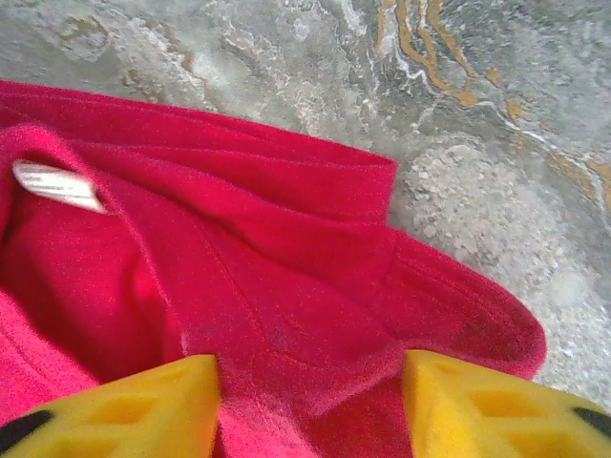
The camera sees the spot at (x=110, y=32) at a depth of 5.5 inches.
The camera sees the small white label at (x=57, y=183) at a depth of 4.5 inches.
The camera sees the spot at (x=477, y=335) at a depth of 4.4 inches.
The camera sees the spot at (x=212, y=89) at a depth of 5.3 inches.
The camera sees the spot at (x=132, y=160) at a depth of 4.7 inches.
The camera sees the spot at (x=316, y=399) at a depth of 3.6 inches.
